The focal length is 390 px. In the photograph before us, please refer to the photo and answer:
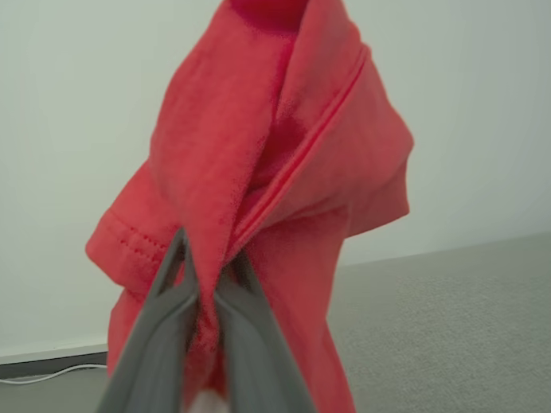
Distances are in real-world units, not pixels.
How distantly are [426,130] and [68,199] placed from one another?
65.4 cm

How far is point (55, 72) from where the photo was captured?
23.51 inches

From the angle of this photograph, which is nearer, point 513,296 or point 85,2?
point 513,296

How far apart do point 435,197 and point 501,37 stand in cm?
28.2

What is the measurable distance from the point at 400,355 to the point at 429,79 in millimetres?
496

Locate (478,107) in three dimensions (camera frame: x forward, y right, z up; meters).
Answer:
(0.746, 0.339, 0.170)

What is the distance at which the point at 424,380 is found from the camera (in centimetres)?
35.5

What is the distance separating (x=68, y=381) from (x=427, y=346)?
75.5cm

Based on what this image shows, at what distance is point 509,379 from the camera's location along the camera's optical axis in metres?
0.349

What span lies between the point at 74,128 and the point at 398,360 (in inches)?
23.36

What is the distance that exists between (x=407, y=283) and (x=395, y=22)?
41.6cm

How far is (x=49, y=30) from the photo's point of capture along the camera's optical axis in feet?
1.870

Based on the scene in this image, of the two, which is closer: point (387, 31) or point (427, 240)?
point (387, 31)

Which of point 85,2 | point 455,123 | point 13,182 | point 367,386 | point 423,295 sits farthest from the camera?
point 455,123

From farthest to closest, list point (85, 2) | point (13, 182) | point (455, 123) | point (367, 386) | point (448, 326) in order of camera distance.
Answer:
point (455, 123) > point (13, 182) > point (85, 2) > point (448, 326) > point (367, 386)

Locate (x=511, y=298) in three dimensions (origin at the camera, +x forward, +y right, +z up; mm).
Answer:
(441, 230, -91)

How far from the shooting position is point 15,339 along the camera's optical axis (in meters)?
0.778

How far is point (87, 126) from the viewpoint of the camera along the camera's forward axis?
64.1 cm

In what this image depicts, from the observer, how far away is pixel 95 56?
0.602 metres

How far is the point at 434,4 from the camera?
65.6cm

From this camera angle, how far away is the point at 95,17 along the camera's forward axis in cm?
57.7

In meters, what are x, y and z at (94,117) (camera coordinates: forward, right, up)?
(0.638, -0.311, 0.157)

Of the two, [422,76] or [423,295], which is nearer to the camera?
[423,295]
